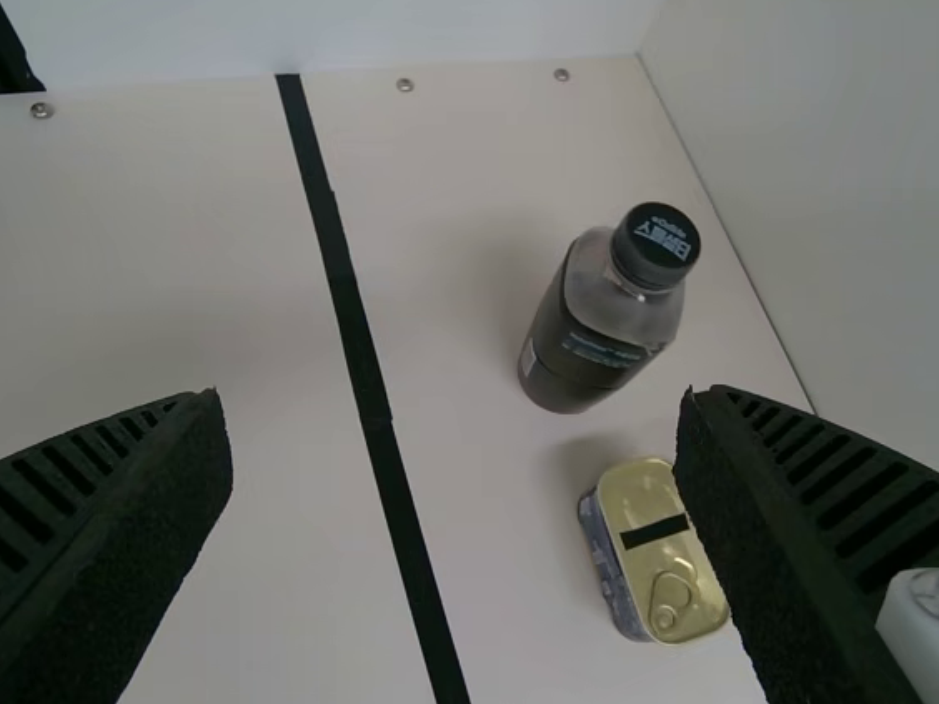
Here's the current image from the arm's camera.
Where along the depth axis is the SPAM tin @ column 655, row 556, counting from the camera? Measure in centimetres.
The SPAM tin @ column 655, row 556 sits 36.5 cm from the camera.
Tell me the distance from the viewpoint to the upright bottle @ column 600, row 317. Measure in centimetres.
The camera is separated from the upright bottle @ column 600, row 317 by 32.8 cm.
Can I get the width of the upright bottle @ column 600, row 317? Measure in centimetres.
The width of the upright bottle @ column 600, row 317 is 7.0 cm.
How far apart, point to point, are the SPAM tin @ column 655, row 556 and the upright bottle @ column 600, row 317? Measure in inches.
The real-world distance between the SPAM tin @ column 655, row 556 and the upright bottle @ column 600, row 317 is approximately 5.5 in.
